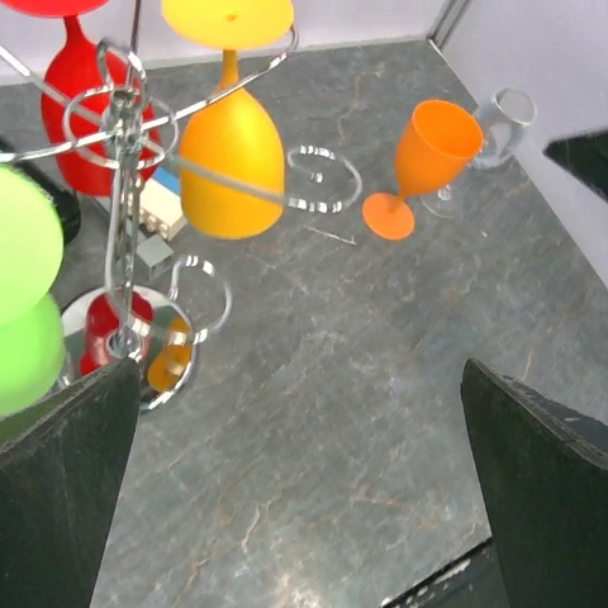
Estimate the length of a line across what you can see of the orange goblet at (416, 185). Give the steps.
True size ≈ 18.4 cm
Opposite edges: (387, 238), (460, 106)
Size in pixels = √((460 - 387)² + (238 - 106)²) = 151 px
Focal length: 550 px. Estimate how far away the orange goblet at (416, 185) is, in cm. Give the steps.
Depth = focal length × true size / size in pixels = 550 × 18.4 / 151 = 67.0 cm
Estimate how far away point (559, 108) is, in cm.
81.8
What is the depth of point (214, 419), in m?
0.547
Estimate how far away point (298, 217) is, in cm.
68.8
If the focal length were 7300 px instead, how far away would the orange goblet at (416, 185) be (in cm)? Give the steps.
Depth = focal length × true size / size in pixels = 7300 × 18.4 / 151 = 889.5 cm
